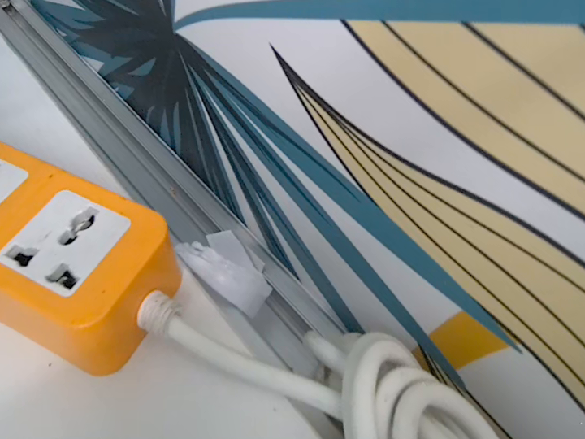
Input: Camera distance of the spot at (543, 298)?
(A) 19.1in
(B) 33.3in
(C) 6.3in
(D) 11.0in
Output: C
Input: distance camera the spot at (497, 122)
(A) 18.7in
(B) 8.3in
(C) 5.5in
(D) 12.4in
Output: C
Input: What is the depth value of the spot at (461, 76)?
(A) 5.6in
(B) 8.1in
Output: A
Input: How far does the spot at (259, 207) lie from the point of view of this shot?
(A) 22.6in
(B) 11.0in
Output: B
Input: closest to cam between the spot at (234, 141) and the spot at (145, 314)?
(A) the spot at (234, 141)
(B) the spot at (145, 314)
Output: B
Input: Camera-to-spot at (470, 386) range?
(A) 8.2in
(B) 5.2in
Output: A
